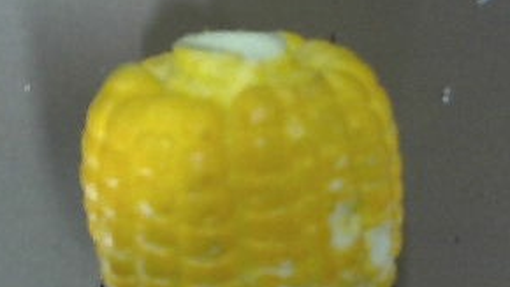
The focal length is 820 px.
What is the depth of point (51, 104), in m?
0.169
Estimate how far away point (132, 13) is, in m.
0.163
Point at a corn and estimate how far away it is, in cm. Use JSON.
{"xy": [241, 166], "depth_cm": 11.8}
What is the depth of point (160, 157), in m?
0.120
